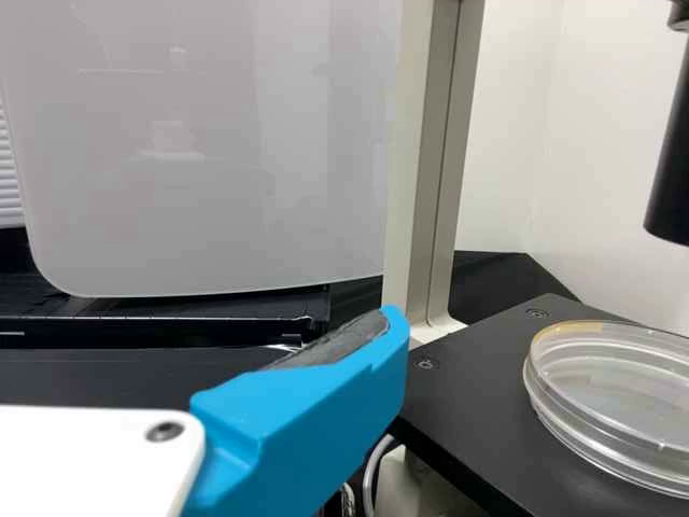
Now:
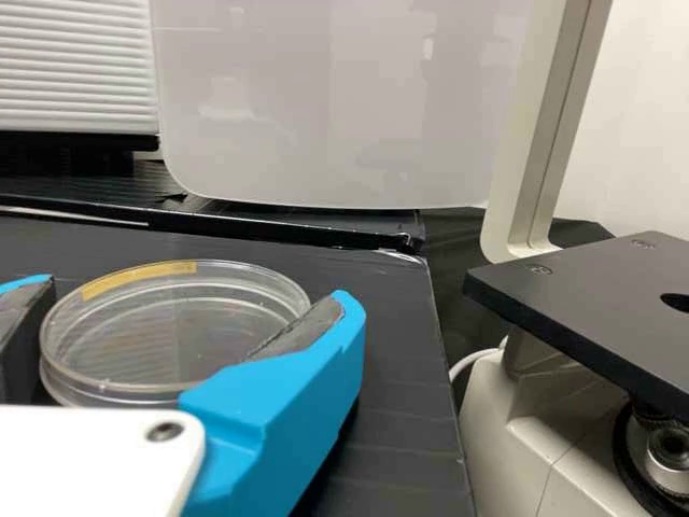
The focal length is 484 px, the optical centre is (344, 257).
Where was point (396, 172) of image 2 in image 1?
[297, 250]
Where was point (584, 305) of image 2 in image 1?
[466, 411]
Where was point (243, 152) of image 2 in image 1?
[131, 243]
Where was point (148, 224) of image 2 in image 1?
[23, 333]
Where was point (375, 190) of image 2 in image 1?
[277, 269]
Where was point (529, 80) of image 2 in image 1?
[406, 163]
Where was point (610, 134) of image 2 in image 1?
[526, 168]
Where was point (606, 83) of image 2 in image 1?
[516, 122]
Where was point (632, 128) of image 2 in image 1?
[545, 162]
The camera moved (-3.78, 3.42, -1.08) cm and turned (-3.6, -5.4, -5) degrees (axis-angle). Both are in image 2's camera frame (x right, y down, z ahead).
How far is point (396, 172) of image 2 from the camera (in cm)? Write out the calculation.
Match in image 1: (297, 250)
Lens distortion: small
With the camera's turn undone = (297, 250) rotated by (3.6, 5.4, 5) degrees = (345, 218)
Disparity in x = 345 - 396 = -51 px
Pixels from centre = 345 - 344 = 1 px
Depth = (focal length * move right - pixels from centre * move ahead) / disparity = (484 * (-3.78) - 1 * (-1.08)) / (-51) = (-1829.52 - (-1.08)) / (-51) = -1828.44 / (-51) = 35.9 cm
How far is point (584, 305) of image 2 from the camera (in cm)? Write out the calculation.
Match in image 1: (466, 411)
Lens distortion: small
With the camera's turn undone = (466, 411) rotated by (3.6, 5.4, 5) degrees = (500, 394)
Disparity in y = 394 - 305 = 89 px
Pixels from centre = 394 - 257 = 137 px
Depth = (focal length * move down - pixels from centre * move ahead) / disparity = (484 * 3.42 - 137 * (-1.08)) / 89 = (1655.28 - (-147.96)) / 89 = 1803.24 / 89 = 20.3 cm
